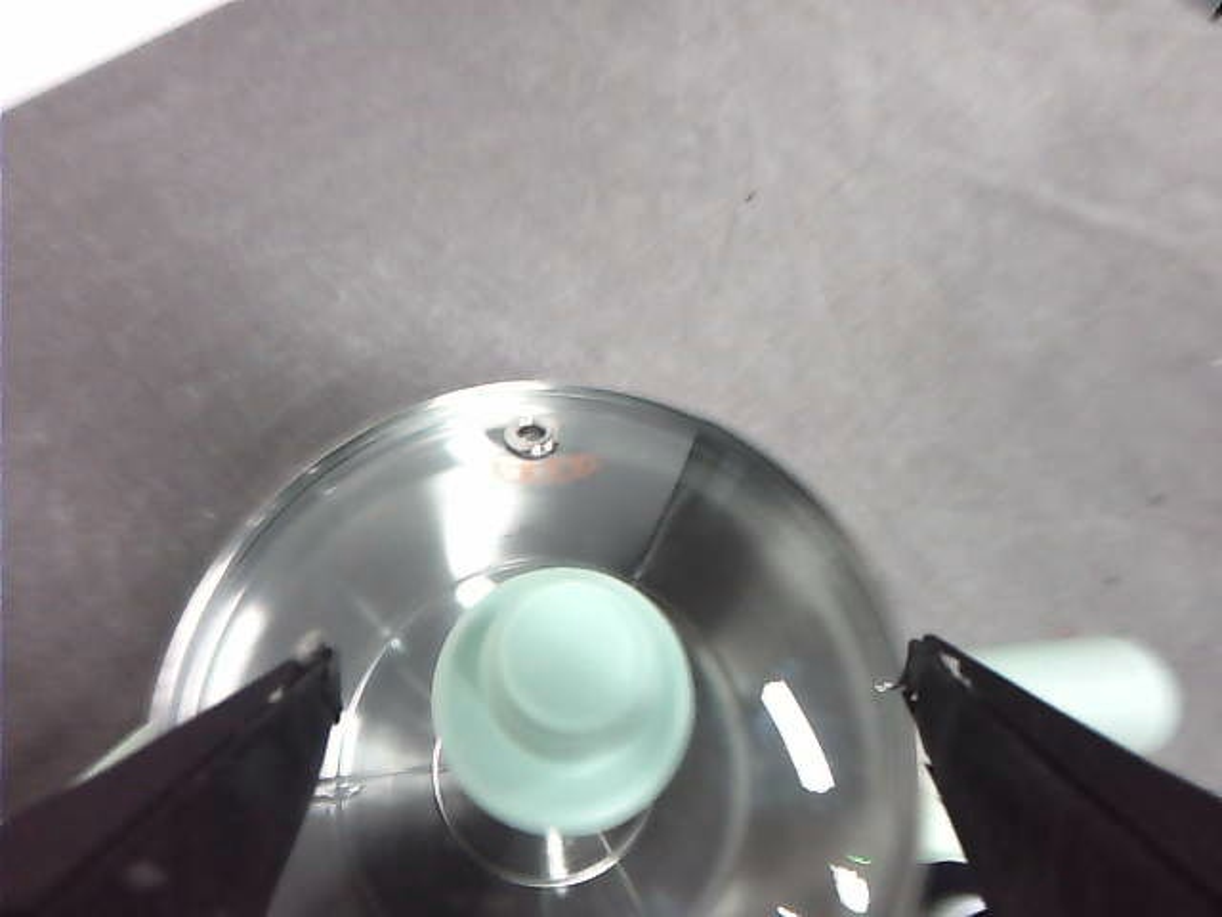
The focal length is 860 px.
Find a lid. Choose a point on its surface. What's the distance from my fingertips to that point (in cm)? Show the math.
Where the fingertips would meet: pixel (632, 667), depth ≈ 12.3 cm
Lid: pixel (503, 511), depth ≈ 23.0 cm
Ahead = object depth - fingertip depth = 23.0 - 12.3 = 10.7 cm
Right of the fingertips ≈ -3.3 cm
Down from the fingertips ≈ -1.6 cm
Straight-line distance = √(ahead² + right² + down²) = √(10.7² + (-3.3)² + (-1.6)²) = 11.3 cm
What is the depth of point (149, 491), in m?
0.341
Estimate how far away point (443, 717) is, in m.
0.162
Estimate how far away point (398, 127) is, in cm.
44.5
